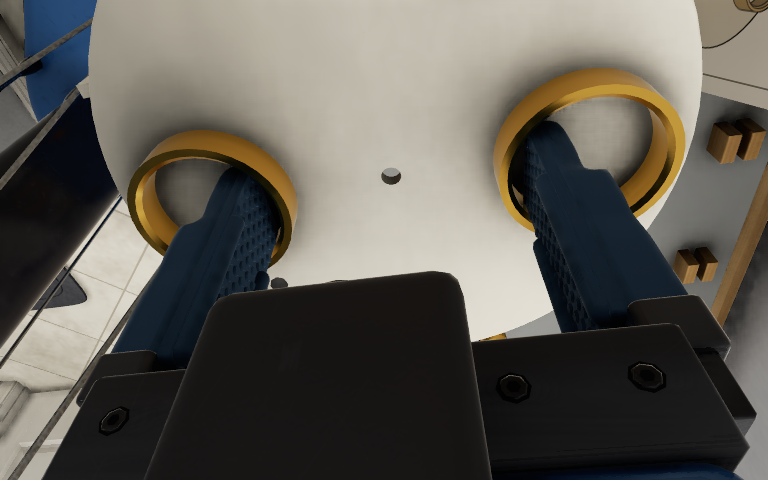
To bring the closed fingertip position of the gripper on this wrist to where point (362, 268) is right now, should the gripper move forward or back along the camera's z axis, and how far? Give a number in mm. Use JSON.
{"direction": "forward", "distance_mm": 30}

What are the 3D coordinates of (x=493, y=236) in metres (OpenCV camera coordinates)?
(0.040, -0.001, 0.175)

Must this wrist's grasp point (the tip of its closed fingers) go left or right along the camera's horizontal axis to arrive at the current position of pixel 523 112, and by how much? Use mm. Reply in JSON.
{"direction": "right", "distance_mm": 38}

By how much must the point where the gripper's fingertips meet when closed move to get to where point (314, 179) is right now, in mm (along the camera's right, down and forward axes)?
(-26, -1, 4)

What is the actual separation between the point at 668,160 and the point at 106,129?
17.2cm

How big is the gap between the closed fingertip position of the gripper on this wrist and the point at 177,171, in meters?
0.072

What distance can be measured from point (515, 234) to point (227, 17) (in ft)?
0.382

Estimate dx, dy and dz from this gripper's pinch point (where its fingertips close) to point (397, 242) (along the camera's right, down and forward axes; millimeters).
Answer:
(3, 20, 21)

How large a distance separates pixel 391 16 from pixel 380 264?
3.55 inches

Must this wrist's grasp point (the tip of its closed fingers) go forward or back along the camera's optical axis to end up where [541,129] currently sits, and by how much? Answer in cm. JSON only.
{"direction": "back", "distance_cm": 2.0}

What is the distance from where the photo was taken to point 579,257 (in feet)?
0.322

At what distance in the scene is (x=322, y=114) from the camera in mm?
146

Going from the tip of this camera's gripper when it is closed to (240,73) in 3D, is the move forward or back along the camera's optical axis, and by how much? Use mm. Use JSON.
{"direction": "back", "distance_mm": 19}

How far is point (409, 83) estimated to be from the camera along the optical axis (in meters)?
0.139

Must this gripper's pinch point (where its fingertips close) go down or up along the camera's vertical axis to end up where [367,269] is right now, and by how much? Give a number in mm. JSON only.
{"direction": "down", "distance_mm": 31}

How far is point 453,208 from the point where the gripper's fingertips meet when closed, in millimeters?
26

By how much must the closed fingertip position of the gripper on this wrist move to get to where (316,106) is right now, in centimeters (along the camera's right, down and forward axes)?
(-2.3, -2.1, -1.3)

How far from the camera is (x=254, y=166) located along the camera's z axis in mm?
146

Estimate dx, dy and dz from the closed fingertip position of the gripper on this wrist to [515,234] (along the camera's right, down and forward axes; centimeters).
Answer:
(4.6, 1.7, 1.7)

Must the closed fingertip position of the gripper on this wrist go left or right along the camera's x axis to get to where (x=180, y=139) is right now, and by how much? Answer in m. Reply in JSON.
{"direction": "left", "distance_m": 0.065}
